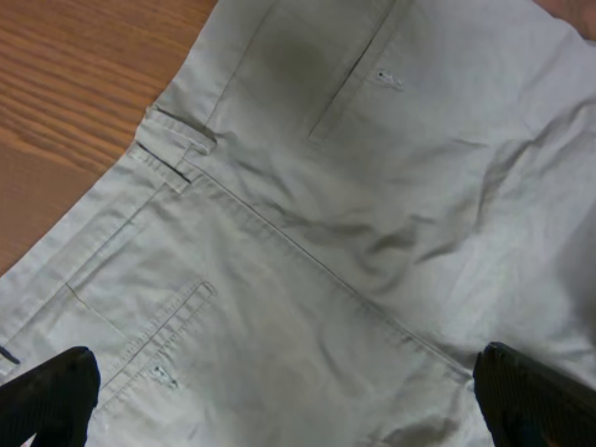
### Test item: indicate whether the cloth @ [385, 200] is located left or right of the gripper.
right

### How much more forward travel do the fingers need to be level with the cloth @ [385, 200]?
21.8 centimeters

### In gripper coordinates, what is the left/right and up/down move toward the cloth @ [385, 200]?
7.7 centimeters right, then 4.9 centimeters down

